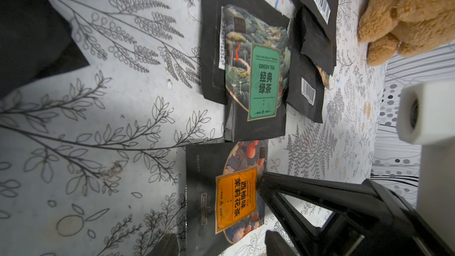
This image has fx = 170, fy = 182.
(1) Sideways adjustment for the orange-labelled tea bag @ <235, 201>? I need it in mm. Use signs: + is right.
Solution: 13
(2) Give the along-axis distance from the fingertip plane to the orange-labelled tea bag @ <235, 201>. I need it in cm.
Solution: 3.7
